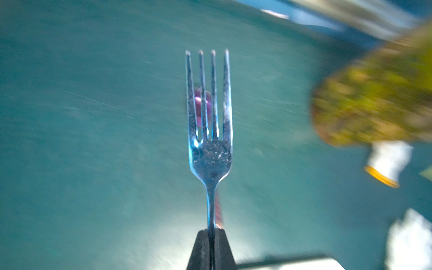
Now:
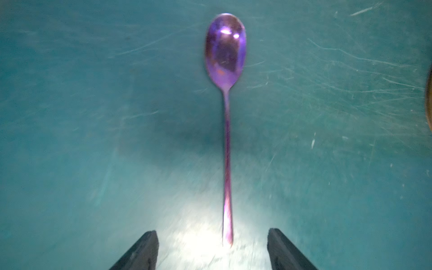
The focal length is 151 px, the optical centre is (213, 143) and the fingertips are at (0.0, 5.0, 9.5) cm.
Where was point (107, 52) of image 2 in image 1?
[126, 114]
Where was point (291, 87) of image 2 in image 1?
[241, 121]
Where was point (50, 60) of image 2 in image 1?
[87, 123]
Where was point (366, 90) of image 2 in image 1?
[281, 118]
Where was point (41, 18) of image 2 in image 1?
[80, 98]
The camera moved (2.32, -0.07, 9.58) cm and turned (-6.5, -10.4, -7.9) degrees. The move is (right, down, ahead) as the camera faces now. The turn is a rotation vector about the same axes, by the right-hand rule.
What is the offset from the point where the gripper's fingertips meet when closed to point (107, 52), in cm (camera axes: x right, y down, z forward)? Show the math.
In image 1: (126, 114)
Lens distortion: small
Without the rotation = (126, 114) rotated by (6.5, 10.4, 7.9) degrees = (163, 89)
Parallax in x = 163 − 107 = 56 px
Pixels from centre = 163 − 213 = -50 px
Depth = (focal length × move right − pixels from centre × move ahead) ÷ parallax = (151 × 2.32 − (-50) × 9.58) ÷ 56 = (350.32 − (-479)) ÷ 56 = 829.32 ÷ 56 = 14.8 cm
Right of the camera ≈ -10.4 cm
Down from the camera ≈ -8.4 cm
From the fingertips = (right, down, depth) − fingertips = (-10.4, -8.4, 14.8) − (0.0, 5.0, 9.5) = (-10.4, -13.4, 5.3) cm
Between the fingers? no
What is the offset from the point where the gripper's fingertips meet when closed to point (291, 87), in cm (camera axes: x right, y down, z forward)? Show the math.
In image 1: (241, 121)
Lens distortion: small, but non-square pixels can throw off triangulation
Estimated depth ≈ 16.1 cm
Right of the camera ≈ 8.3 cm
Down from the camera ≈ -5.6 cm
From the fingertips = (right, down, depth) − fingertips = (8.3, -5.6, 16.1) − (0.0, 5.0, 9.5) = (8.3, -10.6, 6.6) cm
Between the fingers? no
